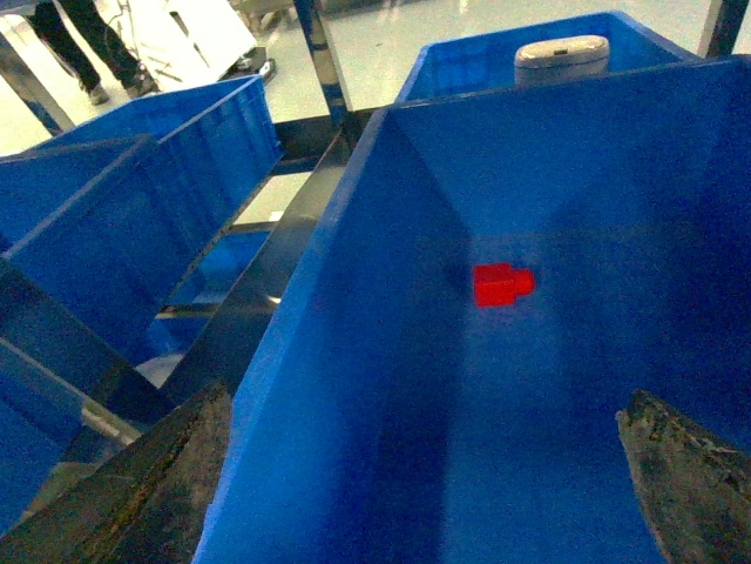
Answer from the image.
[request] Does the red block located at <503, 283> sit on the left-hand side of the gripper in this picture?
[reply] no
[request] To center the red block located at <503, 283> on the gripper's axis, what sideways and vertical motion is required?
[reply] right 10.2 centimeters, down 15.3 centimeters
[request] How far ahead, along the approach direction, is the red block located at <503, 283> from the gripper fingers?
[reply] 32.6 centimeters
